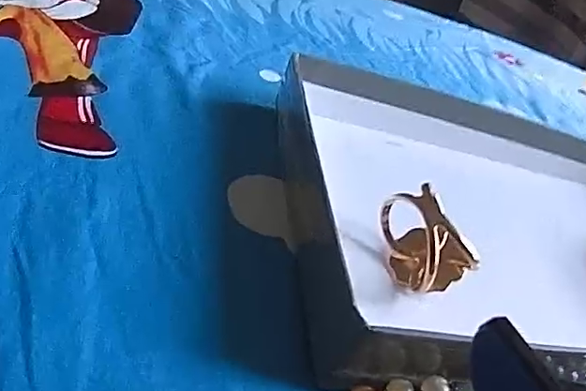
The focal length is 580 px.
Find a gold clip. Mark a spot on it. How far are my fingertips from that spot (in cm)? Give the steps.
Where the fingertips would meet: at (233, 317), depth: about 13.1 cm
Gold clip: at (431, 258), depth: about 20.8 cm
Ahead = object depth - fingertip depth = 20.8 - 13.1 = 7.7 cm
Right of the fingertips: about 7.5 cm
Down from the fingertips: about 0.0 cm
Straight-line distance = sqrt(ahead^2 + right^2 + down^2) = sqrt(7.7^2 + 7.5^2 + 0.0^2) = 10.7 cm
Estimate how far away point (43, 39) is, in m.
0.297
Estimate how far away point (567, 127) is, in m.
0.428
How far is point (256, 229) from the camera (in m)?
0.220
